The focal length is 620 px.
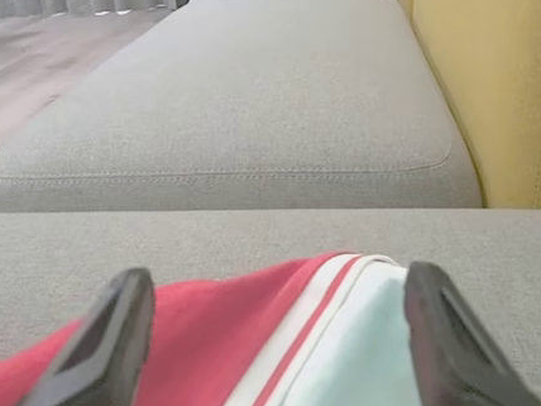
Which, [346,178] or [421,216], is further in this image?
[346,178]

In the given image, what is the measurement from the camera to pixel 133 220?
458 millimetres

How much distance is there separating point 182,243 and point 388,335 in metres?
0.218

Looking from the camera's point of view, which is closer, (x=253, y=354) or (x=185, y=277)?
(x=253, y=354)

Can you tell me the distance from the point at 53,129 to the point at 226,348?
1.866 feet

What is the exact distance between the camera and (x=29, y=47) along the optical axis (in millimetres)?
3031

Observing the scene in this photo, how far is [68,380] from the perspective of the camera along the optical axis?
81 millimetres

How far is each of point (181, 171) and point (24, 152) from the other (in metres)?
0.191

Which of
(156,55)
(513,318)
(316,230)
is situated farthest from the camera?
(156,55)

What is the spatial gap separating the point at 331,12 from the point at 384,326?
1.123 m

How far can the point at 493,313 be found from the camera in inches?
12.37

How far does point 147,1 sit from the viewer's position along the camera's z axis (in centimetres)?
379.5

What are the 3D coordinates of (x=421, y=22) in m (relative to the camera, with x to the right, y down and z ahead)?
(0.301, -0.360, 1.258)

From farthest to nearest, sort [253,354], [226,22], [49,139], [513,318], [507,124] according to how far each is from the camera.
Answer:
[226,22] → [49,139] → [507,124] → [513,318] → [253,354]

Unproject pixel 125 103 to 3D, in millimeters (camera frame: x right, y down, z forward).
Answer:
(-176, -121, 765)

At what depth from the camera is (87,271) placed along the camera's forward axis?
0.381m

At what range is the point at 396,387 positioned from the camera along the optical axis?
0.220 m

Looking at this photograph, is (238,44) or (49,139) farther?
(238,44)

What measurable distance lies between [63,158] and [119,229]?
26.6cm

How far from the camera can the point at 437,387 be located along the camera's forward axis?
0.084 meters

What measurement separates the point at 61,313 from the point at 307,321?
16.8 centimetres

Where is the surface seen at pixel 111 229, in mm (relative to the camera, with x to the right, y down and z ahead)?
(-114, 19, 446)

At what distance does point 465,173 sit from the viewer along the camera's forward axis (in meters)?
0.641
